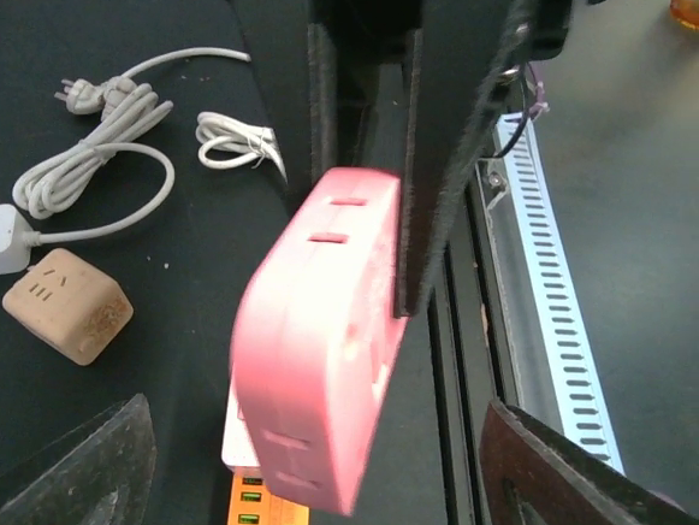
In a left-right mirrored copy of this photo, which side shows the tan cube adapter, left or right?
Right.
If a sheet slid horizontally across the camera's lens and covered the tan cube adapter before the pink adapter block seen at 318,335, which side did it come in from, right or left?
Left.
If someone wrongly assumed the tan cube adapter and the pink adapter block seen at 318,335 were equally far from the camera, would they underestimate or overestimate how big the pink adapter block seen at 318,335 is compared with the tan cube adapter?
Overestimate.
